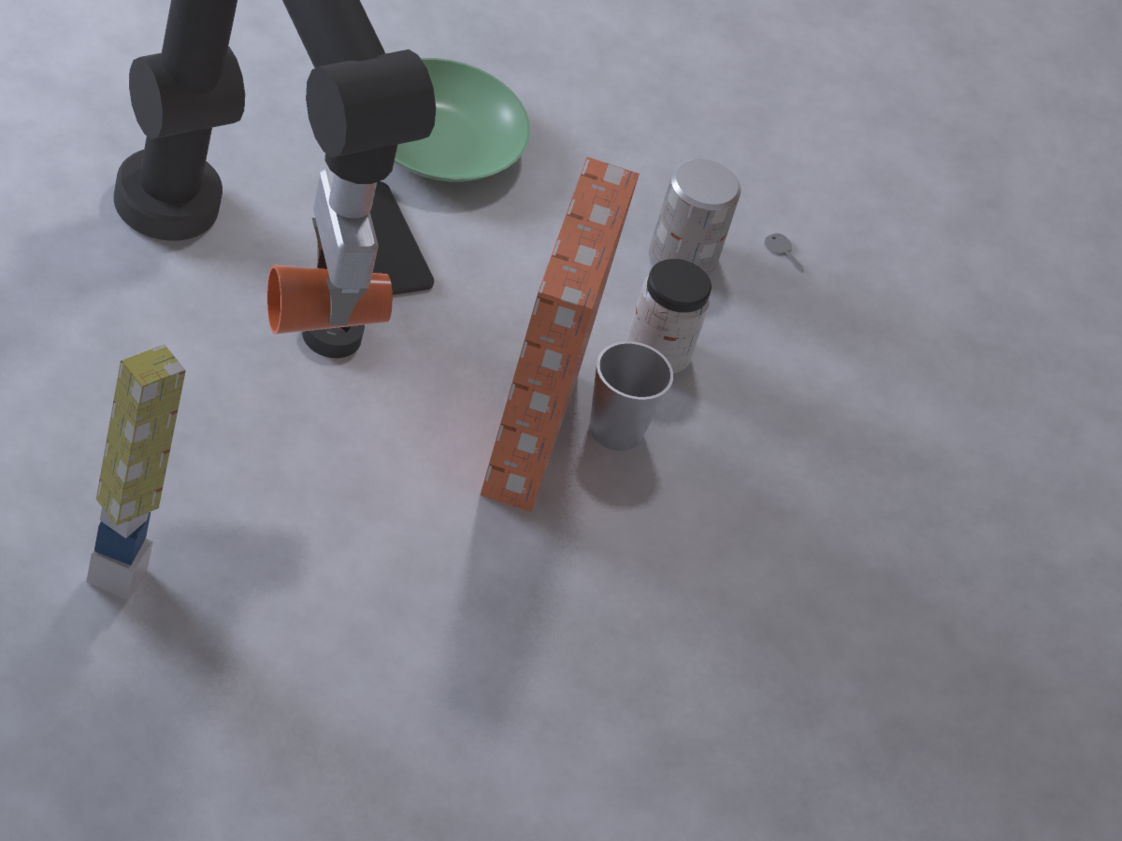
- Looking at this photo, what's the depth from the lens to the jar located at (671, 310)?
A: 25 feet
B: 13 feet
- B
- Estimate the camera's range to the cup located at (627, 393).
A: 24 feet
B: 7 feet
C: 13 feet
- C
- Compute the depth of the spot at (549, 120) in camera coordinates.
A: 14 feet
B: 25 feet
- A
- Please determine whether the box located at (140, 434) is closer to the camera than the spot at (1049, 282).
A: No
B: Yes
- B
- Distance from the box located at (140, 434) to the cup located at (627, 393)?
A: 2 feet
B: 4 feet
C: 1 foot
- A
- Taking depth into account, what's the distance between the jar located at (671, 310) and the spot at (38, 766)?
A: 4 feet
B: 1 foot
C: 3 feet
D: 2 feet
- C
